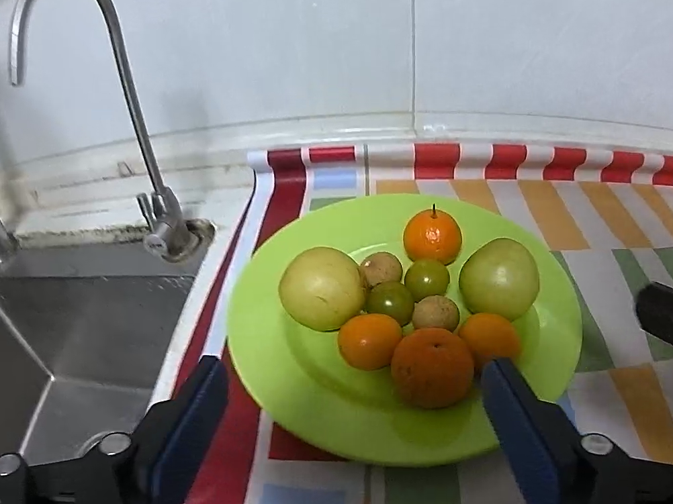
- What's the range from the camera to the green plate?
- approx. 19.8 cm
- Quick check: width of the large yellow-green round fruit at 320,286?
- approx. 4.7 cm
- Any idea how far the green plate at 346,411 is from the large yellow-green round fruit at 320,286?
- approx. 6.9 cm
